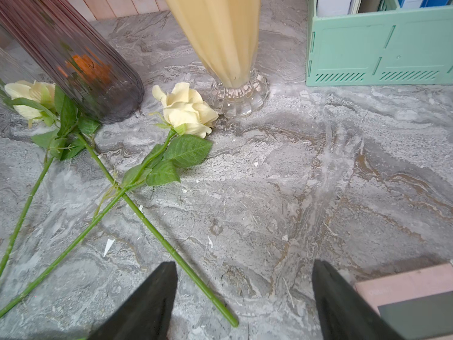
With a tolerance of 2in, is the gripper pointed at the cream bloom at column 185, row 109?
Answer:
no
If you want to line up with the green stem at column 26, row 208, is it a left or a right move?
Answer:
It's left for the green stem at column 26, row 208.
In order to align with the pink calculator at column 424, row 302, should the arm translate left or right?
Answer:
The pink calculator at column 424, row 302? right.
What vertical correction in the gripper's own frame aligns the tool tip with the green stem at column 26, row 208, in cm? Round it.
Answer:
It's 9cm down in the gripper's frame.
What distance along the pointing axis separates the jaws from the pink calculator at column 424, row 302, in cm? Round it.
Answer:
Approx. 3cm.
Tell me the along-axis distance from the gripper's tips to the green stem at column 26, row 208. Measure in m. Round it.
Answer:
Roughly 0.15m ahead of the tips.
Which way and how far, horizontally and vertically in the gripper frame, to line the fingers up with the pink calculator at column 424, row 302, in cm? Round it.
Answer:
You'd move 14cm to the right and 8cm down.
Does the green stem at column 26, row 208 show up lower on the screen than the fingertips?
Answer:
No.
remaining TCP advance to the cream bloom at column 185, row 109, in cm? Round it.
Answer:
19cm ahead.
